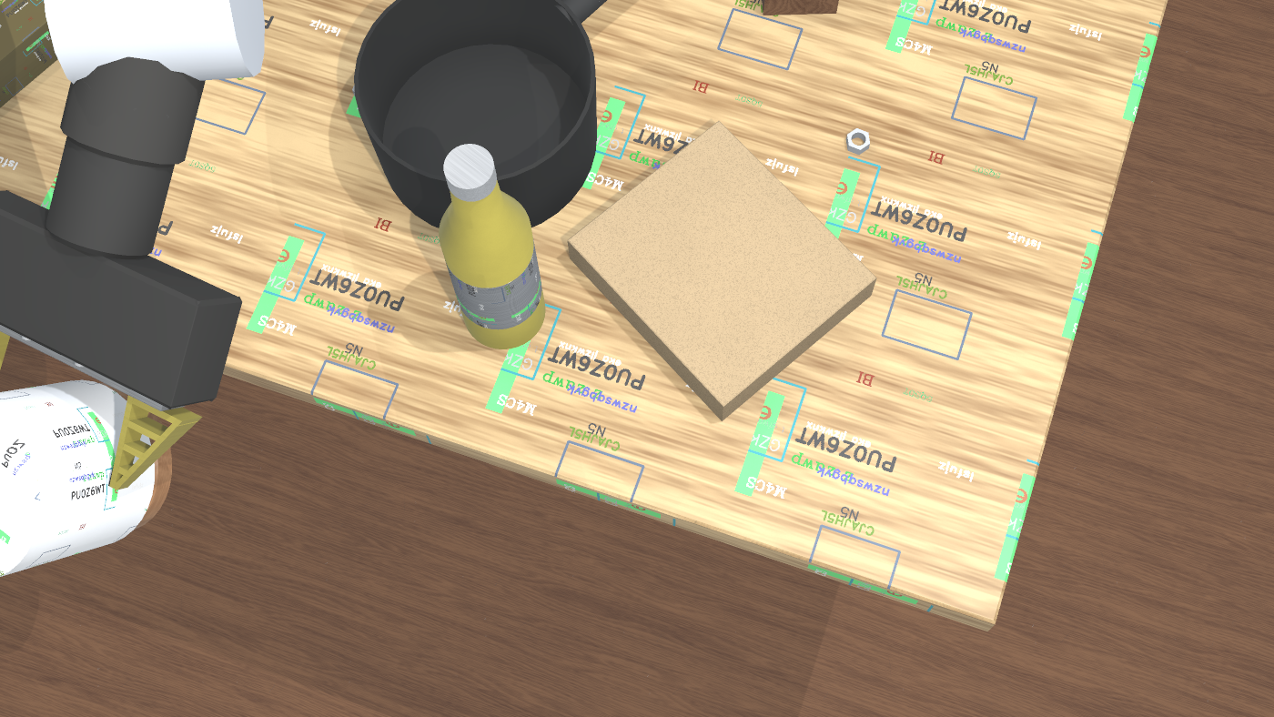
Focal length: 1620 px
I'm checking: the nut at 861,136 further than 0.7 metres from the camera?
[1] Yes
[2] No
[1] Yes
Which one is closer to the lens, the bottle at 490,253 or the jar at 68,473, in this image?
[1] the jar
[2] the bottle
[1] the jar
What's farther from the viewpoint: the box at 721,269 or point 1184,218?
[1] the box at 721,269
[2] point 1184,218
[2] point 1184,218
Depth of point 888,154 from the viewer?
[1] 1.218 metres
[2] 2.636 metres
[1] 1.218 metres
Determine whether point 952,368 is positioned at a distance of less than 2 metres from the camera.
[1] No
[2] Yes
[2] Yes
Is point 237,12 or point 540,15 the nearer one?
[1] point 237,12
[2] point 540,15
[1] point 237,12
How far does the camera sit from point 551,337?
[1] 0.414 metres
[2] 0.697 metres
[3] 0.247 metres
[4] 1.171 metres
[4] 1.171 metres
